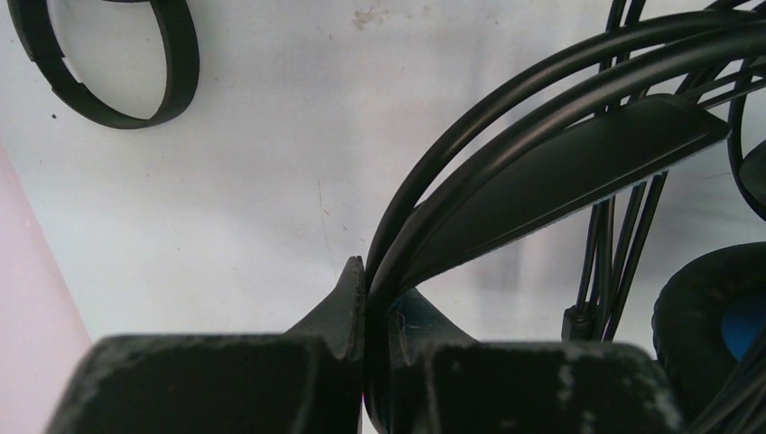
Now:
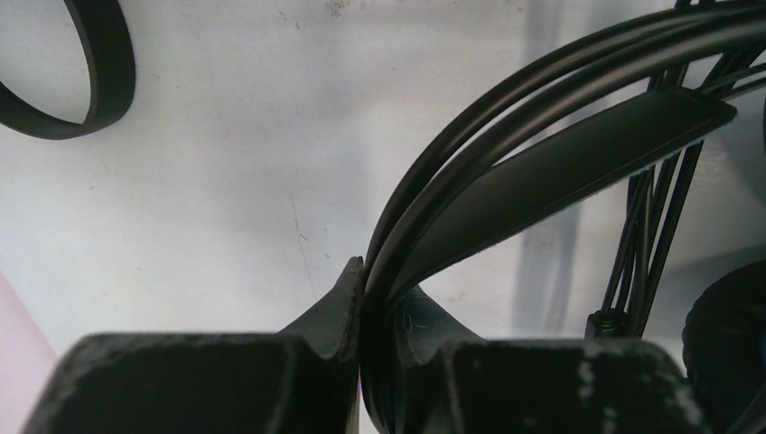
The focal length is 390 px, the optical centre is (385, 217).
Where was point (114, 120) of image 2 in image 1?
[176, 114]
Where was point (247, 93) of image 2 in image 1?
[287, 90]
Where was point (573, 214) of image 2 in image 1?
hidden
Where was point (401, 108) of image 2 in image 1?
[409, 100]
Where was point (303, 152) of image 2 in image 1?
[330, 138]
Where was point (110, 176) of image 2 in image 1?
[165, 164]
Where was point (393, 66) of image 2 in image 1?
[403, 67]
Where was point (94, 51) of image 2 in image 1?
[172, 57]
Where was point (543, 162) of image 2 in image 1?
on the gripper
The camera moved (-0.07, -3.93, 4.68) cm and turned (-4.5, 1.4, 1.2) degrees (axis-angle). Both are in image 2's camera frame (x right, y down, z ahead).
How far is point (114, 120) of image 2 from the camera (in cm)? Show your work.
Same point in image 1: (176, 114)
Lens distortion: small
Without the rotation = (176, 114) rotated by (4.5, -1.4, -1.2) degrees = (156, 84)
Parallax in x = 156 - 114 = 42 px
Pixels from centre = 156 - 385 = -229 px
Depth = (focal length * move right - pixels from centre * move ahead) / parallax = (390 * (-0.07) - (-229) * 4.68) / 42 = (-27.3 - (-1071.72)) / 42 = 1044.42 / 42 = 24.9 cm
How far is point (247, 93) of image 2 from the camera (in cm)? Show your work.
Same point in image 1: (287, 90)
Lens distortion: small
Without the rotation = (287, 90) rotated by (4.5, -1.4, -1.2) degrees = (271, 56)
Parallax in y = 56 - 93 = -37 px
Pixels from centre = 56 - 217 = -161 px
Depth = (focal length * move down - pixels from centre * move ahead) / parallax = (390 * (-3.93) - (-161) * 4.68) / (-37) = (-1532.7 - (-753.48)) / (-37) = -779.22 / (-37) = 21.1 cm
